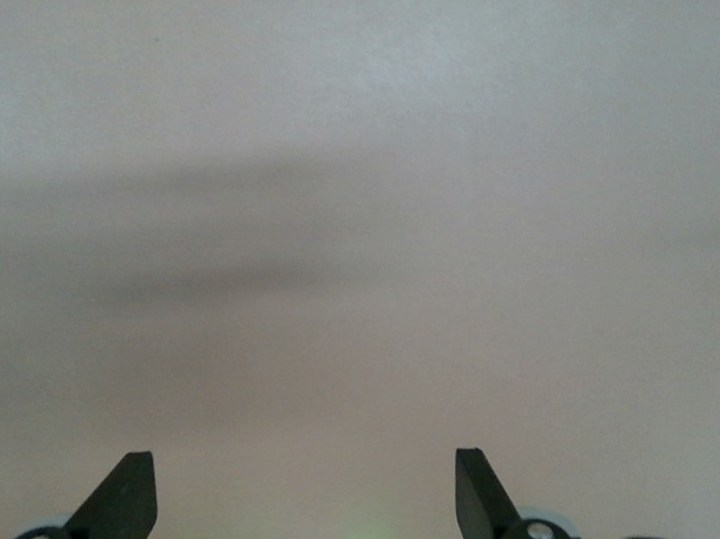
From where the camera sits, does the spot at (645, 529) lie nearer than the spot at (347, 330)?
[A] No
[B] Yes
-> A
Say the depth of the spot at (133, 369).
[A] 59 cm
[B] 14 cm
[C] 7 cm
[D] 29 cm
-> A
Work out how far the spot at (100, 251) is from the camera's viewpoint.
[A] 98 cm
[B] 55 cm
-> B
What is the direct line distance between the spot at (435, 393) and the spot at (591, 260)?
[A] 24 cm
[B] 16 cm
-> A
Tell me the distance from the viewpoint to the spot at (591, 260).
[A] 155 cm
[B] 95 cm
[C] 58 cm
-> C
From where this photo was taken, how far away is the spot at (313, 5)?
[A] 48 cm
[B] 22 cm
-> A
